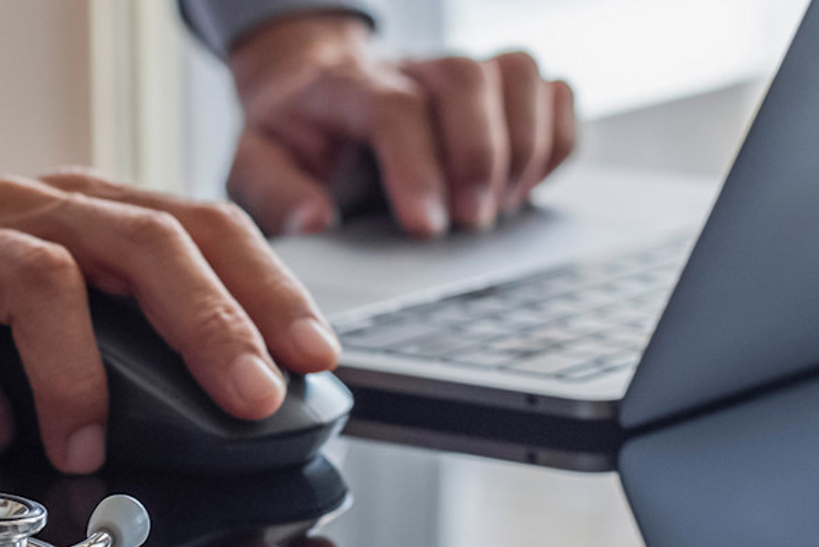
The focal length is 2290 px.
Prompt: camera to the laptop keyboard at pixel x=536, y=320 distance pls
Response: around 82 cm

